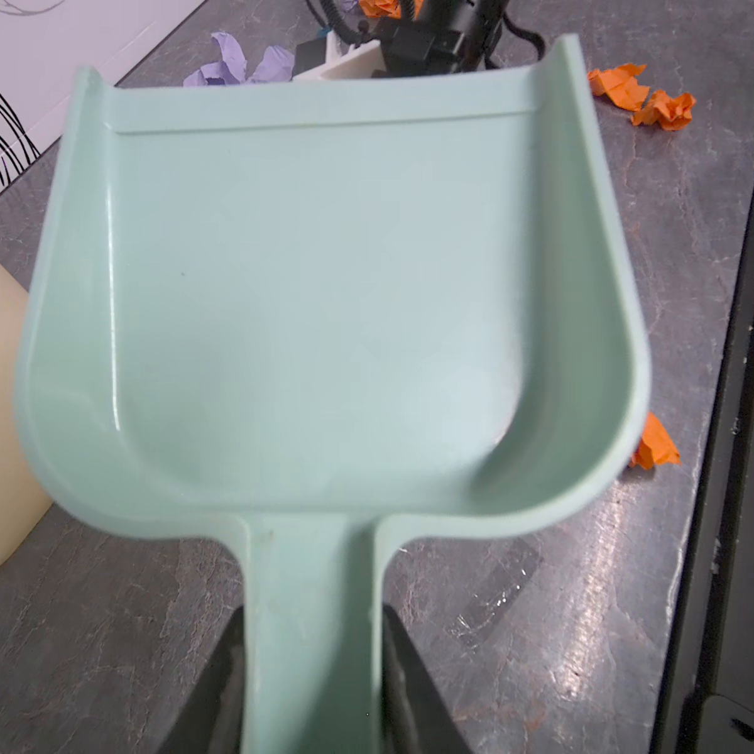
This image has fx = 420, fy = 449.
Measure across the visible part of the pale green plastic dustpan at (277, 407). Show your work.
Real span ≈ 13.0 cm
Opposite edges: (19, 426), (649, 381)
Span in pixels = √((649 − 19)² + (426 − 381)²) = 632 px
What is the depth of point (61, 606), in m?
0.28
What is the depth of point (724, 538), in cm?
25.5
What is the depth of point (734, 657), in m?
0.23
